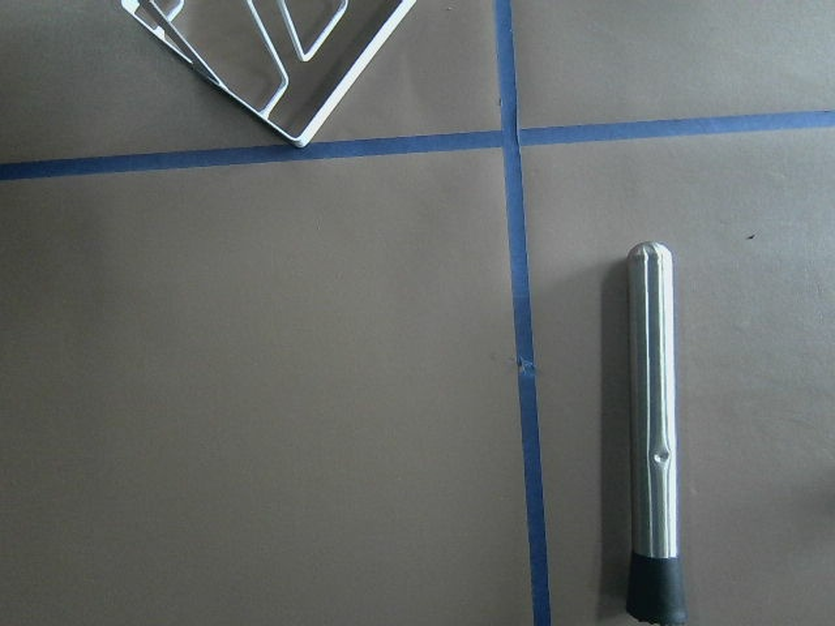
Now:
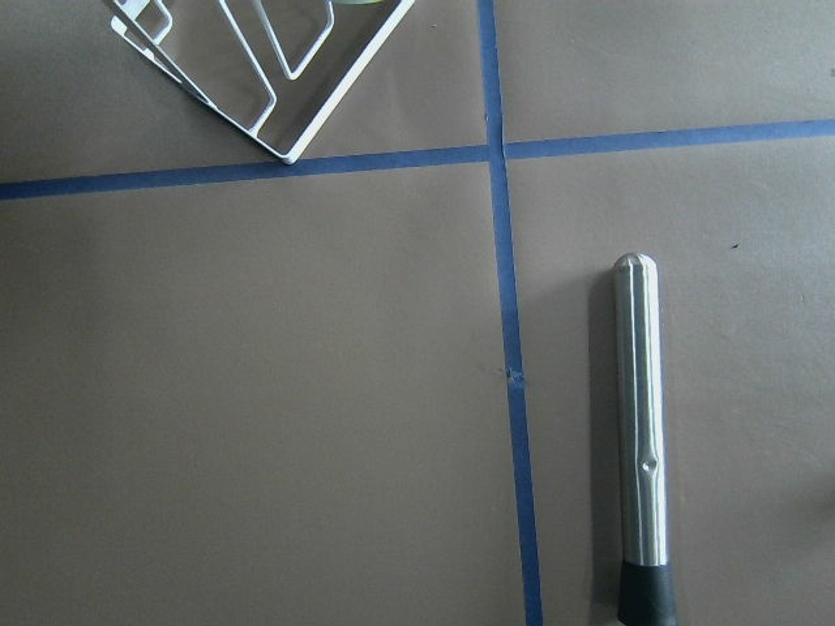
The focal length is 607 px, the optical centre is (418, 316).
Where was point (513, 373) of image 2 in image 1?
[524, 363]
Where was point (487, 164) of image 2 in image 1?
[501, 150]
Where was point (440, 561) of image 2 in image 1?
[448, 550]
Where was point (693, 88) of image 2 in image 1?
[711, 75]
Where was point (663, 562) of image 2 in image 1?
[673, 554]
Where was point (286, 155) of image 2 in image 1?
[297, 138]
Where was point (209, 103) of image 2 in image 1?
[220, 84]
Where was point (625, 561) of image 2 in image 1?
[635, 553]
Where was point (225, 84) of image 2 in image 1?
[236, 65]
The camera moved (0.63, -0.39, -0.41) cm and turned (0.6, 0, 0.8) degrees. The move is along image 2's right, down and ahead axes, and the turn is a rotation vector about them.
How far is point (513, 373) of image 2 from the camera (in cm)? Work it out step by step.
Match in image 1: (524, 363)
Lens distortion: small
With the camera's turn undone = (524, 363) rotated by (-0.6, 0, -0.8) degrees = (525, 368)
Shift in x = 525 - 513 = 12 px
Pixels from centre = 525 - 418 = 107 px
Depth = (focal length × move right - pixels from centre × move ahead) / shift = (607 × 0.63 - 107 × (-0.41)) / 12 = (382.41 - (-43.87)) / 12 = 426.28 / 12 = 35.5 cm
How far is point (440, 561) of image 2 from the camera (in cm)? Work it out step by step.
Match in image 1: (448, 550)
Lens distortion: small
With the camera's turn undone = (448, 550) rotated by (-0.6, 0, -0.8) degrees = (451, 557)
Shift in x = 451 - 440 = 11 px
Pixels from centre = 451 - 418 = 33 px
Depth = (focal length × move right - pixels from centre × move ahead) / shift = (607 × 0.63 - 33 × (-0.41)) / 11 = (382.41 - (-13.53)) / 11 = 395.94 / 11 = 36.0 cm
